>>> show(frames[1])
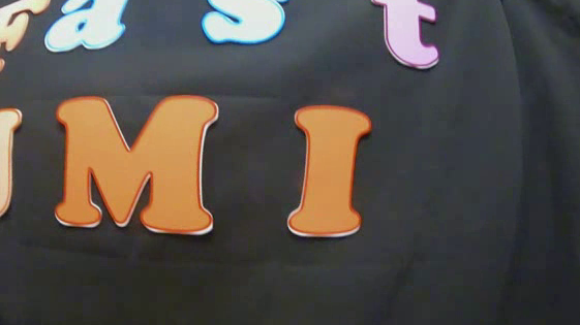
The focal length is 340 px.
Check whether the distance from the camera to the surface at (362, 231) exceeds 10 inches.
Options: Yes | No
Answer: Yes
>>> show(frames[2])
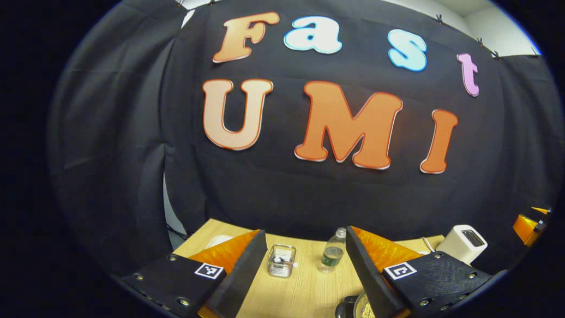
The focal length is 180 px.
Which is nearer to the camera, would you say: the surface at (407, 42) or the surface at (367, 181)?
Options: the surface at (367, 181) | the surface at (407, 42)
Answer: the surface at (407, 42)
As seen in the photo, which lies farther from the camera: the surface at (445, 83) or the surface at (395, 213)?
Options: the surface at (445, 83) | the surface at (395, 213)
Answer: the surface at (395, 213)
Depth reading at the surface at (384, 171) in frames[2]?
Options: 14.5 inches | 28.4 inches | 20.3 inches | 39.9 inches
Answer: 20.3 inches
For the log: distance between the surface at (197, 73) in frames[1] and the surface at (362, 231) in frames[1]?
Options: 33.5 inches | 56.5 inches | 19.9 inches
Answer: 19.9 inches
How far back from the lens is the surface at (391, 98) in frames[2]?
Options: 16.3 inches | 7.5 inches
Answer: 16.3 inches
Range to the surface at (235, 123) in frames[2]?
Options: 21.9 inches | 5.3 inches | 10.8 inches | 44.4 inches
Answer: 21.9 inches
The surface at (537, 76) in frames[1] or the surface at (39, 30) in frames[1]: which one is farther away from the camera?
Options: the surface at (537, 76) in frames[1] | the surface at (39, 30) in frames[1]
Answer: the surface at (537, 76) in frames[1]
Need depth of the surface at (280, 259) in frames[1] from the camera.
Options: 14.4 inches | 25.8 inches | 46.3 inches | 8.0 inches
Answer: 25.8 inches
